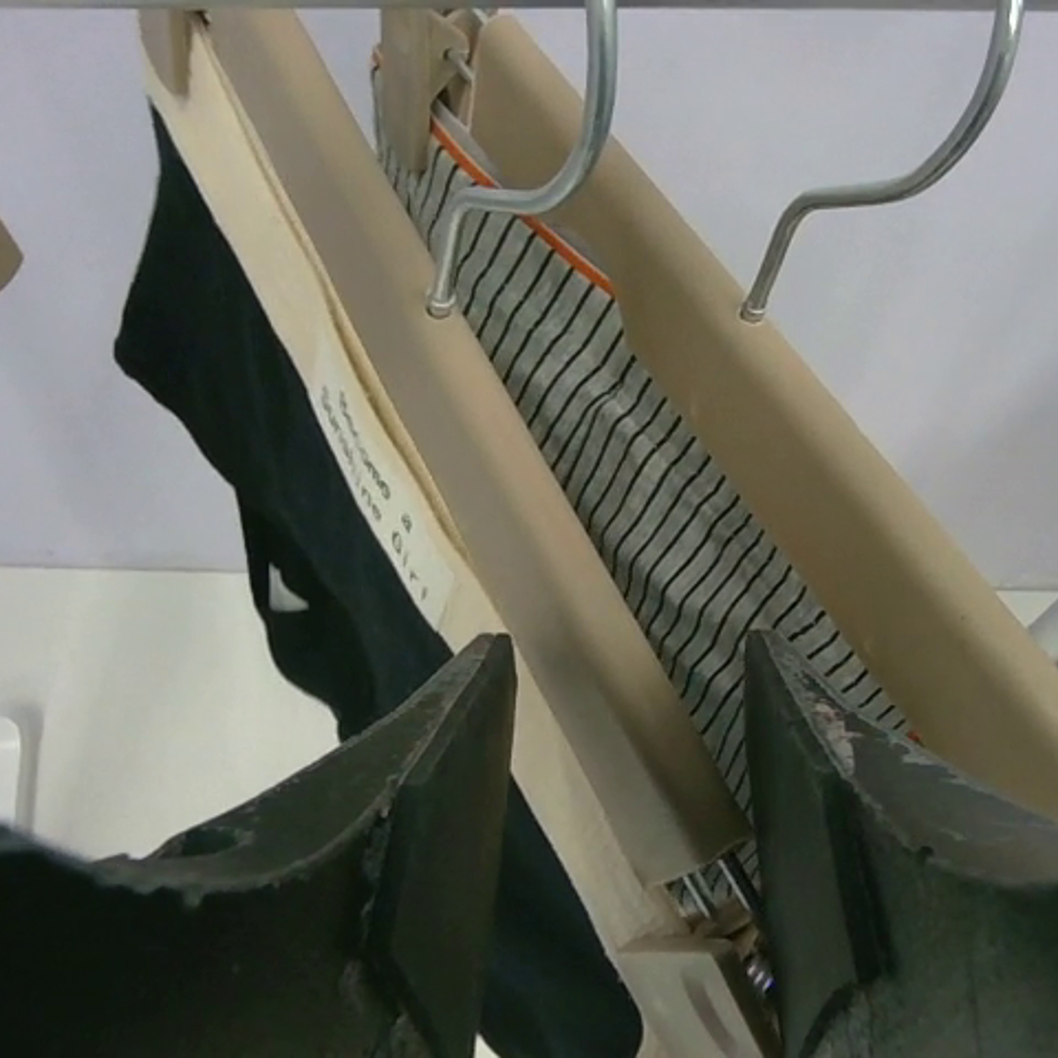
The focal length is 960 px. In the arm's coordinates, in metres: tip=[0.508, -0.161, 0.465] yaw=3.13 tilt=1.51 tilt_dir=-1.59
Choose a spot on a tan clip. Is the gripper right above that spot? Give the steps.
Tan clip: pixel (415, 56)
Spot straight below the gripper: (628, 651)
Offset right in the picture ≈ -0.051 m
Offset up in the picture ≈ 0.135 m
Picture right, in the arm's axes = (cos(yaw), sin(yaw)) = (cos(3.13), sin(3.13)) = (-1.000, 0.012)
Picture up, in the arm's axes = (-sin(yaw), cos(yaw)) = (-0.012, -1.000)
Move = offset right · picture right + offset up · picture up = -0.051 · (-1.000, 0.012) + 0.135 · (-0.012, -1.000) = (0.049, -0.136) m
Target = tip + move = (0.508, -0.161) + (0.049, -0.136) = (0.557, -0.297) m
Length of the move = √(0.049² + (-0.136)²) = 0.145 m
Lined up (within 0.02 m)? 0.145 ≥ 0.02, so no
